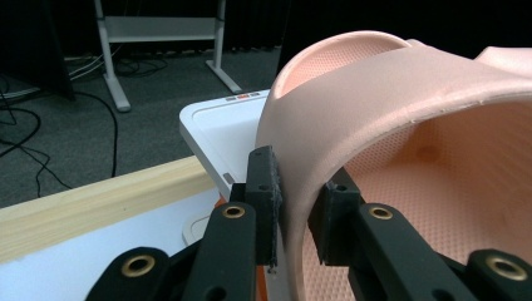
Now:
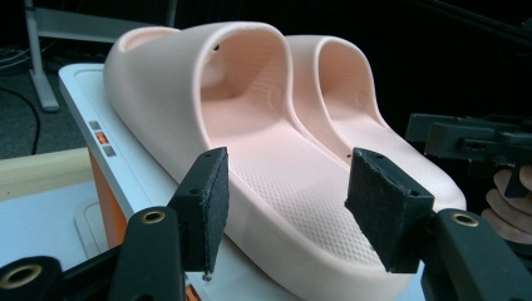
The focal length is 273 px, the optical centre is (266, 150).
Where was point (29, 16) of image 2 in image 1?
[101, 26]
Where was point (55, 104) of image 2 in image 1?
[127, 104]
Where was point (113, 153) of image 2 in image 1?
hidden
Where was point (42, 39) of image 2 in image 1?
[111, 45]
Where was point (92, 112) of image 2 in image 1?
[221, 161]
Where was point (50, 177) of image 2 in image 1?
[153, 192]
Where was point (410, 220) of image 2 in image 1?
on the gripper
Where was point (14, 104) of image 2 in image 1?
[95, 107]
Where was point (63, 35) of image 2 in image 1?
[128, 39]
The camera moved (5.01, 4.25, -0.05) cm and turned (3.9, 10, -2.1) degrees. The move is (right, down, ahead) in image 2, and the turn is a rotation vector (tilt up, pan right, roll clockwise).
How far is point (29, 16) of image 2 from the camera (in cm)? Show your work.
Same point in image 1: (101, 26)
Lens distortion: small
Without the rotation = (101, 26) rotated by (-3.9, -10, 2.1) degrees = (39, 26)
Shift in x = 39 - 29 = 10 px
Pixels from centre = 39 - 266 = -227 px
Depth = (focal length * move right - pixels from centre * move ahead) / shift = (273 * 5.01 - (-227) * (-0.05)) / 10 = (1367.73 - 11.35) / 10 = 1356.38 / 10 = 135.6 cm
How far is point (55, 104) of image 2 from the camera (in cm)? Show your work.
Same point in image 1: (127, 104)
Lens distortion: small
Without the rotation = (127, 104) rotated by (-3.9, -10, 2.1) degrees = (64, 112)
Shift in x = 64 - 55 = 9 px, too small to triangulate
Estimated depth ~ 138.9 cm
